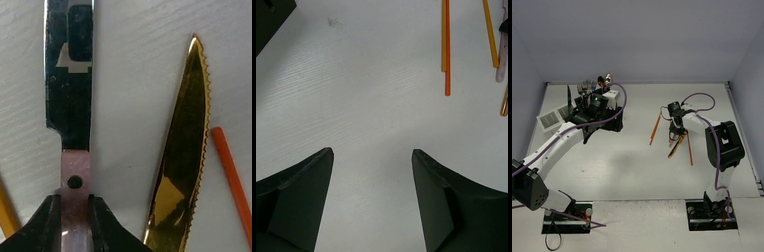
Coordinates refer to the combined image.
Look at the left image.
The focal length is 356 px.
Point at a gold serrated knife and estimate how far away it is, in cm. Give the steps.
Location: (180, 174)
Endpoints: (166, 143), (205, 151)
Size in pixels = √((205 - 166)² + (151 - 143)²) = 40 px
True size ≈ 1.6 cm
Distance from the camera = focal length × true size / size in pixels = 356 × 1.6 / 40 = 14.2 cm
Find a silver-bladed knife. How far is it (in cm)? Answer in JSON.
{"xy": [70, 76], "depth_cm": 13.0}
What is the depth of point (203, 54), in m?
0.127
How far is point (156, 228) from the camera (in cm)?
14.8
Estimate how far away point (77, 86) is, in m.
0.131
